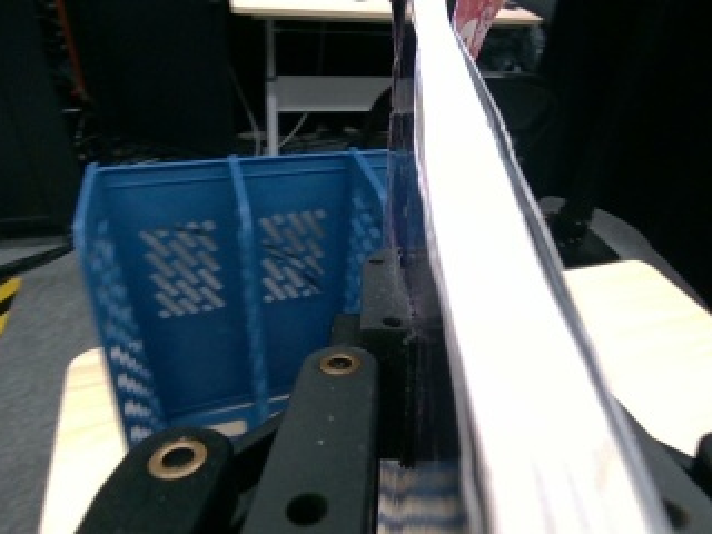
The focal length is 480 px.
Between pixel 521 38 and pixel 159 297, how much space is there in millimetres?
2138

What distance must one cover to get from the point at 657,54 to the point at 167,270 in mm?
1585

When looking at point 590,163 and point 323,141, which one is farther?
point 323,141

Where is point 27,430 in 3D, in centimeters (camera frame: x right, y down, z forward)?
(-74.6, 37.2, 112.6)

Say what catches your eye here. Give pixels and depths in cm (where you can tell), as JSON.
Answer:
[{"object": "rack", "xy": [230, 277], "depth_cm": 38.5}, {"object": "magazine", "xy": [497, 334]}]

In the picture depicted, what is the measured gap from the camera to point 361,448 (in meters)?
0.062

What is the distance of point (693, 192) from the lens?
1423 millimetres

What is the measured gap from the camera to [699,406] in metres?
0.525

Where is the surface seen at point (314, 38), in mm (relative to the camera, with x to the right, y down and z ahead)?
(-178, -994, 2109)

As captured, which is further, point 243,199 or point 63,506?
point 63,506

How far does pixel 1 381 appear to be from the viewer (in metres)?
1.221

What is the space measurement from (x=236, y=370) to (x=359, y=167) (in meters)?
0.238

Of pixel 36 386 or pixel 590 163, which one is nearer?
pixel 36 386

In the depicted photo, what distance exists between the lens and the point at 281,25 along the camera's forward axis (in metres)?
2.017

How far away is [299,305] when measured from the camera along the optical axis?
1.393 feet

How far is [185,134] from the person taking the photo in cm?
195.0

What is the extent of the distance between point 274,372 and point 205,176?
0.216 m

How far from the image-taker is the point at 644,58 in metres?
1.391
